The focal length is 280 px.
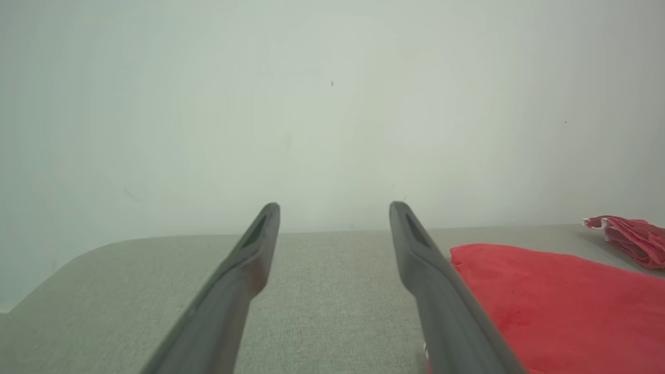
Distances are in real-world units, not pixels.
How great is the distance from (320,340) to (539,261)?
274mm

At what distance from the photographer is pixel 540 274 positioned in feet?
0.983

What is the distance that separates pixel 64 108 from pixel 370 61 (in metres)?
0.584

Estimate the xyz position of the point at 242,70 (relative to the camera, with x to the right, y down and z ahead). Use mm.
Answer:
(-168, -219, 519)

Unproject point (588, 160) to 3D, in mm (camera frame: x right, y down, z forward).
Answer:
(675, -71, 700)

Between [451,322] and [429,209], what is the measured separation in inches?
25.37

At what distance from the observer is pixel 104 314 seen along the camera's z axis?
0.277 m

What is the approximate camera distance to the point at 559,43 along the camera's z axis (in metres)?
0.596

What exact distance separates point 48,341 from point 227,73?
46.5cm

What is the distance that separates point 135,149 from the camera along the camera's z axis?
1.728 ft

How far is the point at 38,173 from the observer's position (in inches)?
20.03

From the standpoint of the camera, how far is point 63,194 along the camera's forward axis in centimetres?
52.8

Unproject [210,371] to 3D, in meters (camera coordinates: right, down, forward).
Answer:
(-0.025, 0.038, 0.052)

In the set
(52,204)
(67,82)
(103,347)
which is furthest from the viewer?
(52,204)

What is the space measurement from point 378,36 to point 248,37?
0.800 ft

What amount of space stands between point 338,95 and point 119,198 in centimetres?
49.8

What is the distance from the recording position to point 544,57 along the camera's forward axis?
0.601 metres

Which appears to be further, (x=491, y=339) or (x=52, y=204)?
(x=52, y=204)

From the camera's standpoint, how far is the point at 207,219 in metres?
0.591

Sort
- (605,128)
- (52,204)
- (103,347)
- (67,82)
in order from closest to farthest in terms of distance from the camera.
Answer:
1. (103,347)
2. (67,82)
3. (52,204)
4. (605,128)

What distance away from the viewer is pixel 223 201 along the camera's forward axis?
0.584 m

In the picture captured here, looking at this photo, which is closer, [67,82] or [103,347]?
[103,347]

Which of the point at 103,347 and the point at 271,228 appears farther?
the point at 103,347
